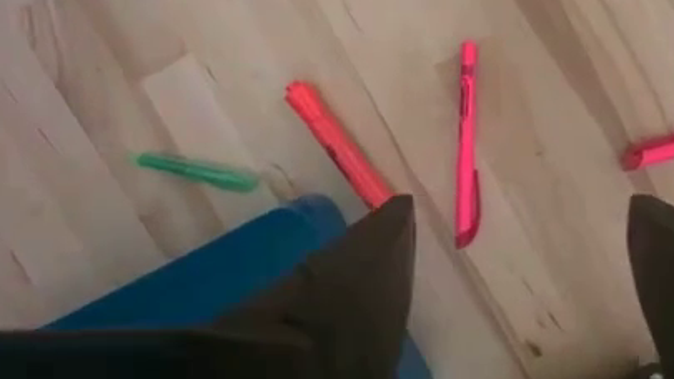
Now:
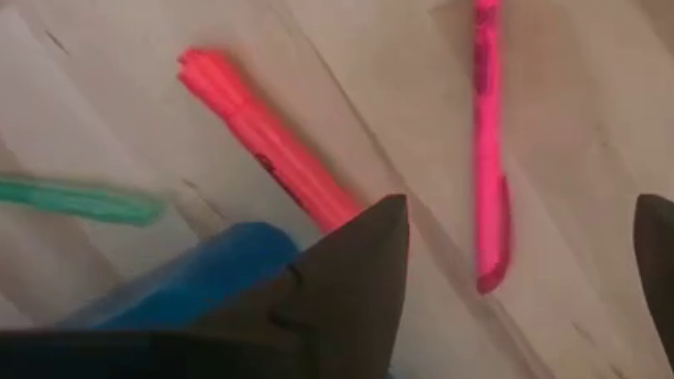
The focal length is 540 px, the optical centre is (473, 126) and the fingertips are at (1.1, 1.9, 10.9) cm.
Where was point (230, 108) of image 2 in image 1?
[313, 117]
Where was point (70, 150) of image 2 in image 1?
[209, 142]
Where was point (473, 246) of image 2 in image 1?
[454, 217]
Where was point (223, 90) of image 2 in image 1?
[311, 106]
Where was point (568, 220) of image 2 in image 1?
[517, 202]
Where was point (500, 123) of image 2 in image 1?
[474, 136]
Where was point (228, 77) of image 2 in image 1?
[313, 99]
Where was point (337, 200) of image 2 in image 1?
[372, 180]
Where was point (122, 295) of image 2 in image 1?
[220, 244]
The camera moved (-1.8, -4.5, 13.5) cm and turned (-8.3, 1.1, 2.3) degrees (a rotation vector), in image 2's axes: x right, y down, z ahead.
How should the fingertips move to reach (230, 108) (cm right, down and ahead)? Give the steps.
Match in image 1: (313, 117)
Lens distortion: small
With the camera's turn undone = (313, 117) rotated by (8.3, -1.1, -2.3) degrees = (298, 45)
Disparity in x = 298 - 230 = 68 px
Pixels from centre = 298 - 473 = -175 px
Depth = (focal length * move right - pixels from centre * move ahead) / disparity = (540 * (-1.8) - (-175) * 13.5) / 68 = (-972 - (-2362.5)) / 68 = 1390.5 / 68 = 20.4 cm
Right of the camera = (x - centre x) * depth / focal length = (230 - 473) * 20.4 / 540 = -9.2 cm
Down from the camera = (y - centre y) * depth / focal length = (108 - 126) * 20.4 / 540 = -0.7 cm
Offset = (right, down, depth) - fingertips = (-9.2, -0.7, 20.4) - (1.1, 1.9, 10.9) = (-10.3, -2.6, 9.5) cm
Would the fingertips close on that exact spot? no
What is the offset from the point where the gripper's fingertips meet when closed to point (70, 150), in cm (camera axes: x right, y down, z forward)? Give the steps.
Match in image 1: (209, 142)
Lens distortion: small
With the camera's turn undone = (209, 142) rotated by (8.3, -1.1, -2.3) degrees = (194, 74)
Disparity in x = 194 - 70 = 124 px
Pixels from centre = 194 - 473 = -279 px
Depth = (focal length * move right - pixels from centre * move ahead) / disparity = (540 * (-1.8) - (-279) * 13.5) / 124 = (-972 - (-3766.5)) / 124 = 2794.5 / 124 = 22.5 cm
Right of the camera ~ -17.0 cm
Down from the camera ~ 1.0 cm
Offset = (right, down, depth) - fingertips = (-17.0, 1.0, 22.5) - (1.1, 1.9, 10.9) = (-18.1, -0.9, 11.6) cm
Would the fingertips close on that exact spot? no
